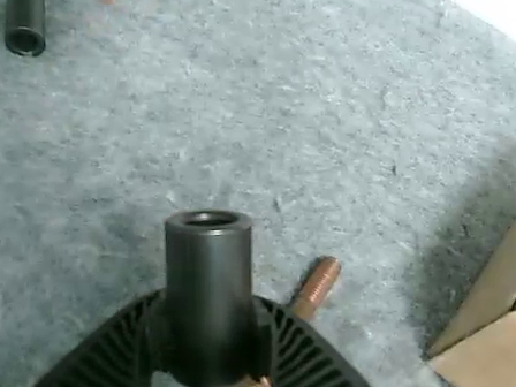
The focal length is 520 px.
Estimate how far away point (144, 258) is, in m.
0.200
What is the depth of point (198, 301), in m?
0.111
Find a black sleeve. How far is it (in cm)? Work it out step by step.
Pixel: (210, 282)
Edge pixels: (163, 303), (251, 295)
Apparent span = √((251 - 163)² + (303 - 295)²) = 88 px
True span ≈ 2.0 cm
Distance = focal length × true span / apparent span = 520 × 2.0 / 88 = 11.8 cm
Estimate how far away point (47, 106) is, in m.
0.231
